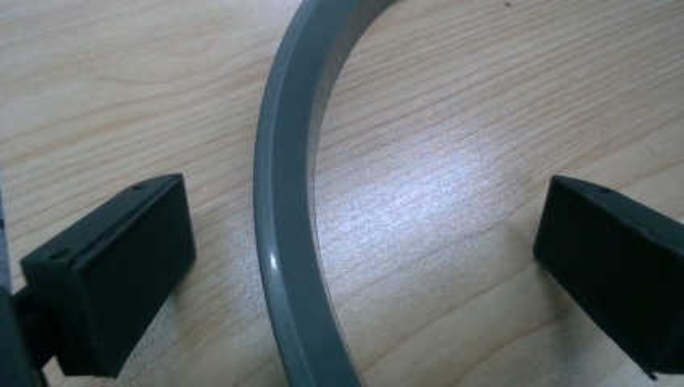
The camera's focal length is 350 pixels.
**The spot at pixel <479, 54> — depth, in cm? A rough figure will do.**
about 13 centimetres

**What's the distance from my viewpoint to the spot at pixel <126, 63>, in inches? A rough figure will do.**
about 5 inches

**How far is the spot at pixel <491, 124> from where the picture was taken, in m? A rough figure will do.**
about 0.11 metres

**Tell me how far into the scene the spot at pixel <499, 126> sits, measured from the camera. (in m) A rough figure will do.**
about 0.11 metres

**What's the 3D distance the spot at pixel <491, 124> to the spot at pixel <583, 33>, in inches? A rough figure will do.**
about 2 inches

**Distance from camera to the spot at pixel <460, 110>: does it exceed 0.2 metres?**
nope

